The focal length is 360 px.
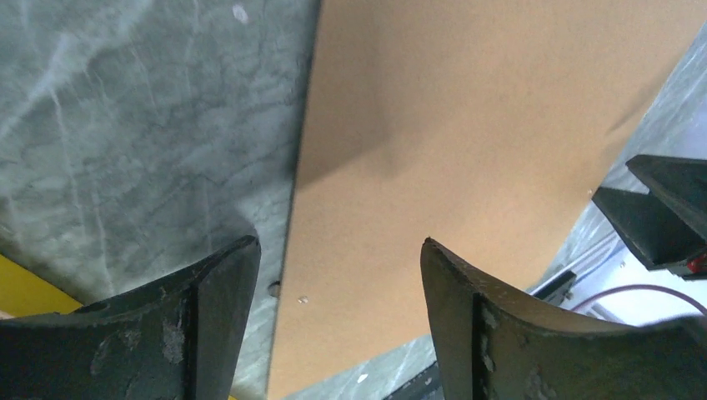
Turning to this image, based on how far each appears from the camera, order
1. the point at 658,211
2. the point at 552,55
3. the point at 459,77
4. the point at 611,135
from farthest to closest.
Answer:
the point at 658,211 → the point at 611,135 → the point at 552,55 → the point at 459,77

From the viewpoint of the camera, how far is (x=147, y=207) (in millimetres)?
119

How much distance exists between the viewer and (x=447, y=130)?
0.17 meters

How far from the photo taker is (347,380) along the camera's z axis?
0.28 m

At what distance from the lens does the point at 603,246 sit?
0.46m

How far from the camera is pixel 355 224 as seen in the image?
0.18 meters

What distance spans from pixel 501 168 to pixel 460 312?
0.15m

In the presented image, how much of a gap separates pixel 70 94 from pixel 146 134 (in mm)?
20

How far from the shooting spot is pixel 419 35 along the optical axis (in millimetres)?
134

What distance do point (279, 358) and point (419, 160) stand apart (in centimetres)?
13.8

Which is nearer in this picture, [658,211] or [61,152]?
[61,152]

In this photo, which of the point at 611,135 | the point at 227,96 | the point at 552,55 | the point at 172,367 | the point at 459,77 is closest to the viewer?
the point at 172,367

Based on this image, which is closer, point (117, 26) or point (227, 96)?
point (117, 26)

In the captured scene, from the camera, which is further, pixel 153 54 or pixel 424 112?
pixel 424 112

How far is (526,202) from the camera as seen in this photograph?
0.26 meters

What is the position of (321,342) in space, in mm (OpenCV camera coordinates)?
(-19, 86, 221)

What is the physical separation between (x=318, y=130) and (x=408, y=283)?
138mm

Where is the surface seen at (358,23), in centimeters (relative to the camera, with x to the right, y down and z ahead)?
(0.2, -6.0, 11.9)

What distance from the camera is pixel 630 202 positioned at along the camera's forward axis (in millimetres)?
318

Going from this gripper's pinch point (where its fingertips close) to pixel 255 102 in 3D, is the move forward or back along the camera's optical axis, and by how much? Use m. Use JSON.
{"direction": "back", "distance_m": 0.030}

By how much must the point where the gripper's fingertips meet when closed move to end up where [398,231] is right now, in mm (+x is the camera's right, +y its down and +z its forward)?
(31, -2, 48)

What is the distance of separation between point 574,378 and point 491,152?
16.8 centimetres

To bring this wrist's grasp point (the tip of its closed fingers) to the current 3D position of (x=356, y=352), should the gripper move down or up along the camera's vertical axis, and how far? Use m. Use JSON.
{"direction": "down", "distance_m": 0.089}

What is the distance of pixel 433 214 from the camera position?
0.675 feet

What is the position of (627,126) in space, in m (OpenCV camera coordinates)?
(0.221, -0.061, 0.286)

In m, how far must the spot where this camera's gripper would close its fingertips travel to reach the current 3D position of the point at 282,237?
0.03

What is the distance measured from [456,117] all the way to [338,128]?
2.52 inches
